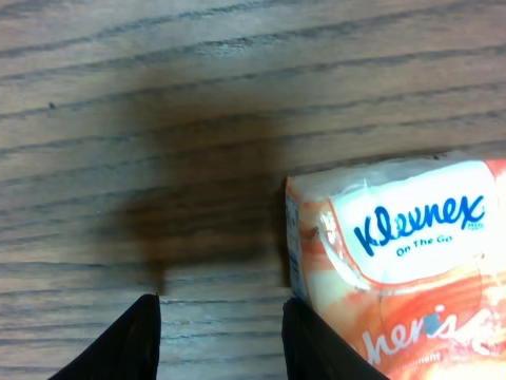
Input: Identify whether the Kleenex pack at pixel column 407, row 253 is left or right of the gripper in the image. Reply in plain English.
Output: Relative to the gripper, the Kleenex pack at pixel column 407, row 253 is on the right.
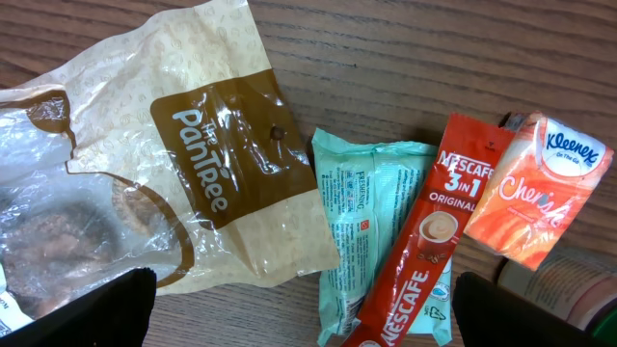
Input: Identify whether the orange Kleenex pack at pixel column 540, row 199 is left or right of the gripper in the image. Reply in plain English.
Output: Relative to the gripper, the orange Kleenex pack at pixel column 540, row 199 is on the right.
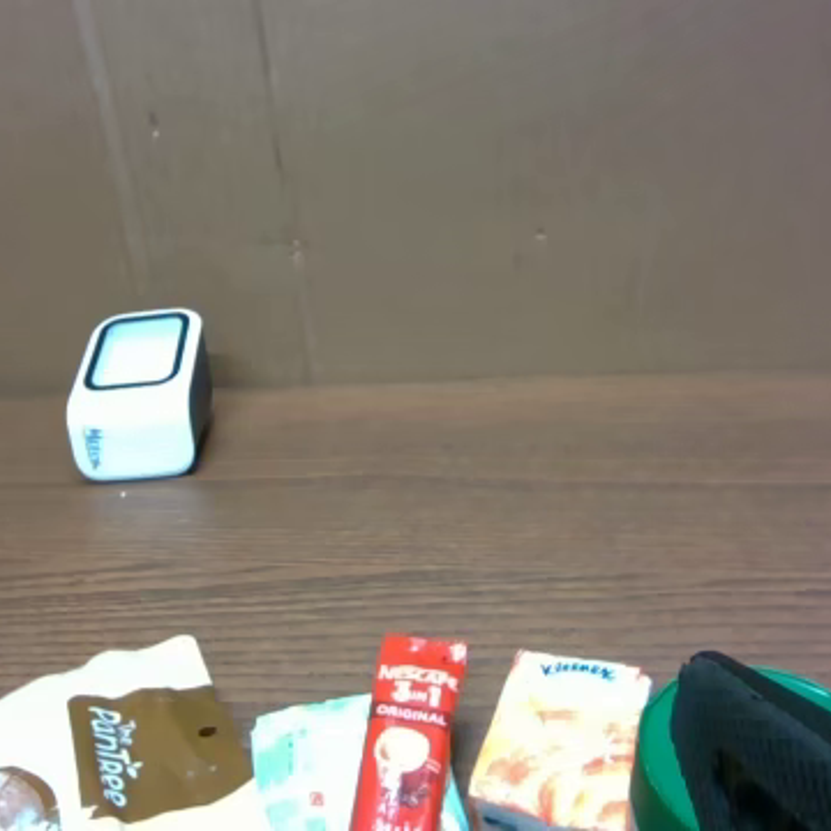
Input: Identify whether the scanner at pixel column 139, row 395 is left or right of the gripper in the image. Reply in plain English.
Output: Relative to the gripper, the scanner at pixel column 139, row 395 is on the left.
